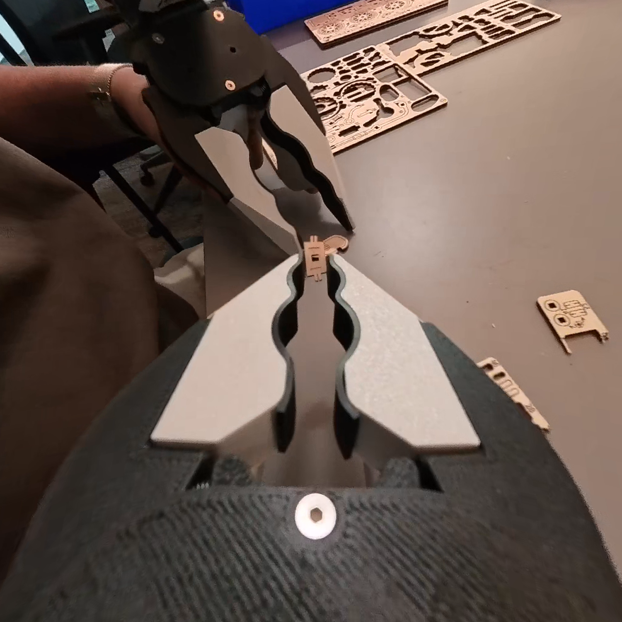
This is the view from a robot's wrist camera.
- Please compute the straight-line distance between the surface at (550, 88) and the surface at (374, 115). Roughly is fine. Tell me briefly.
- ~15 cm
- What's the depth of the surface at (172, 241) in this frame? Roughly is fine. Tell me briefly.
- Maybe 116 cm.
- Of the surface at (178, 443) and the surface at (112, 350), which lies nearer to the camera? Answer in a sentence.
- The surface at (178, 443) is closer.
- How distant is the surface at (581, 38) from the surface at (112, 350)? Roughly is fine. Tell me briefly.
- Estimated: 48 cm.
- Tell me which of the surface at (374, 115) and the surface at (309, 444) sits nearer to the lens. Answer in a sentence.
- The surface at (309, 444) is closer to the camera.
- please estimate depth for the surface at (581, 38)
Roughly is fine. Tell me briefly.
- 29 cm.
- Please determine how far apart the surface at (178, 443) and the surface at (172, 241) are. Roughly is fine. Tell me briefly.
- 122 cm or so.
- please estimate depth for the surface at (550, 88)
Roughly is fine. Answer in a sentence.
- That's 27 cm.
